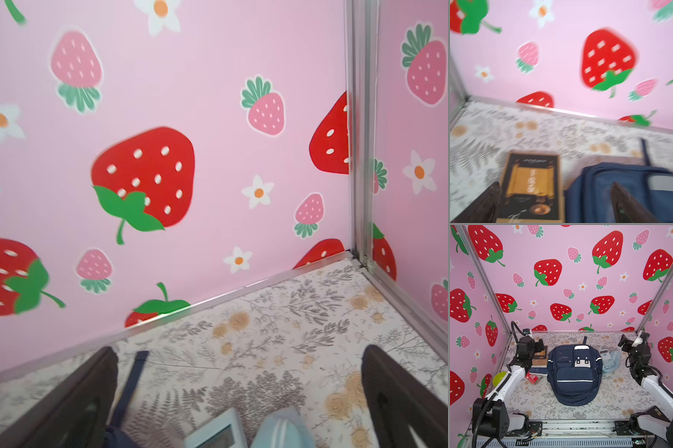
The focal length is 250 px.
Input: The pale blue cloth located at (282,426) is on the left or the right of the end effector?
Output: Right
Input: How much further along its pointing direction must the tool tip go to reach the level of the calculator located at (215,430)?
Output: 4 in
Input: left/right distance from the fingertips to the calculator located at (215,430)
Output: 1 in to the left
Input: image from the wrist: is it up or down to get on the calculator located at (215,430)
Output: Down
